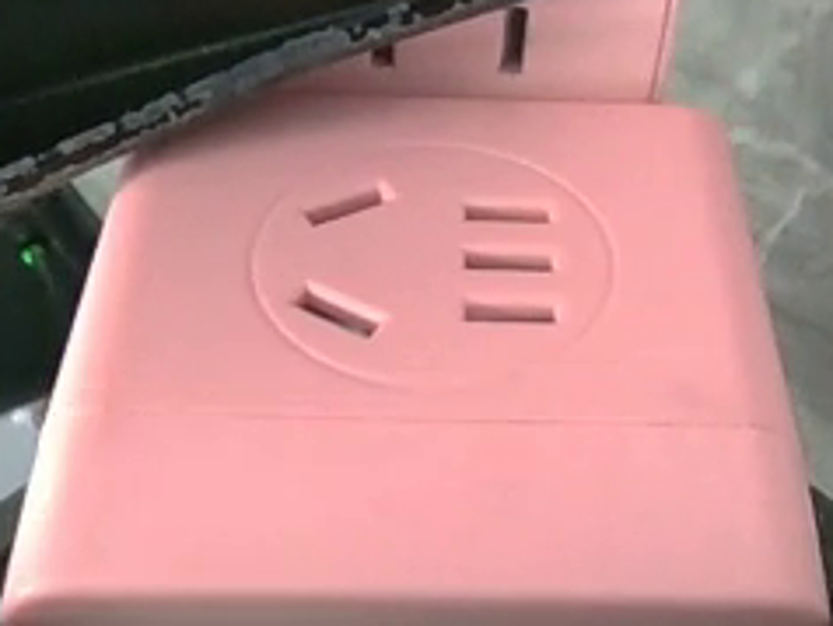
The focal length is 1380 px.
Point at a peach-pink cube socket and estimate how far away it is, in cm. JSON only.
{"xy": [418, 599], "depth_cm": 9.4}
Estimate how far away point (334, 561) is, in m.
0.10
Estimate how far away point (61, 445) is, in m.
0.10
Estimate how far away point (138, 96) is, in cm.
12.2
